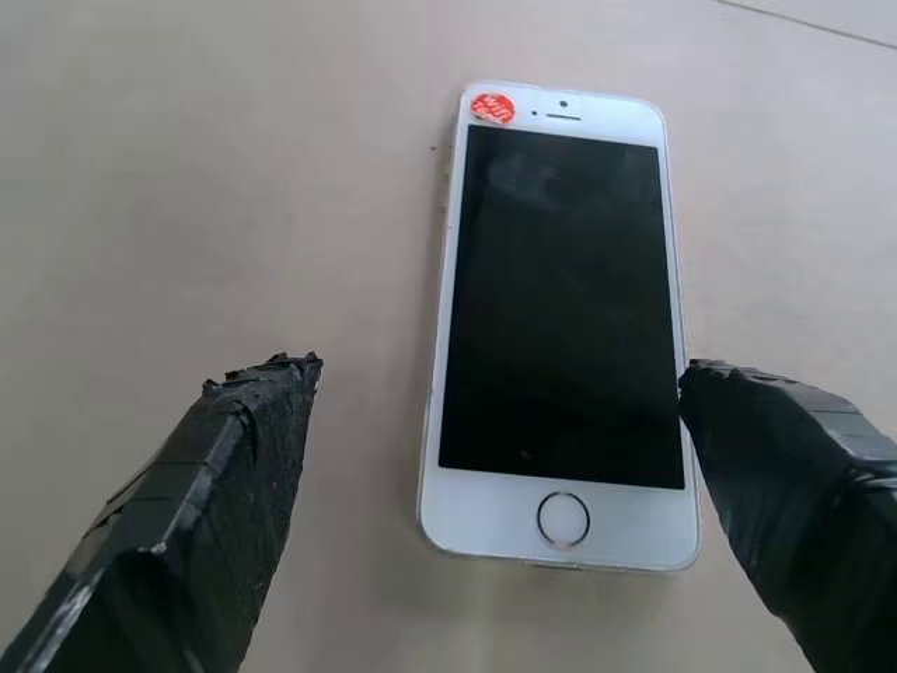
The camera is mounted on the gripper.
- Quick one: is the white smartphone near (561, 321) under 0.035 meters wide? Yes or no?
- no
